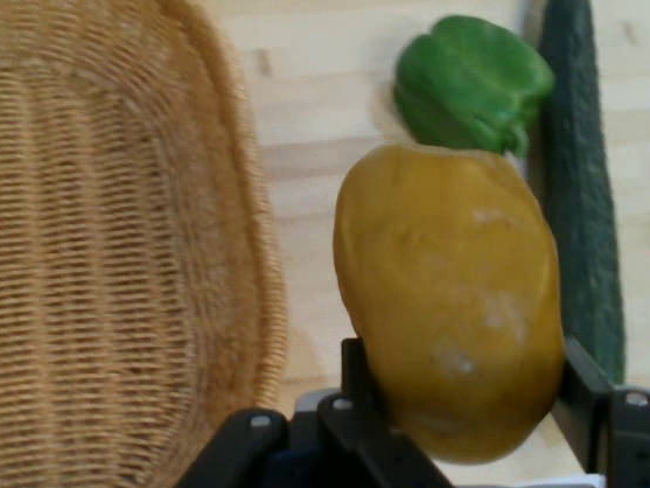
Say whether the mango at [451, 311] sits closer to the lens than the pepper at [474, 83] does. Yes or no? Yes.
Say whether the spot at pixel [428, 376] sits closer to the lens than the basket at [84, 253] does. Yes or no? Yes.
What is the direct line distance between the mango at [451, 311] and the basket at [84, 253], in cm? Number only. 27.6
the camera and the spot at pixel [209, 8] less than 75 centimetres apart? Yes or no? Yes.
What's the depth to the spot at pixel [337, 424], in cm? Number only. 12.9
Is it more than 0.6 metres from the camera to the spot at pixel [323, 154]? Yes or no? No.
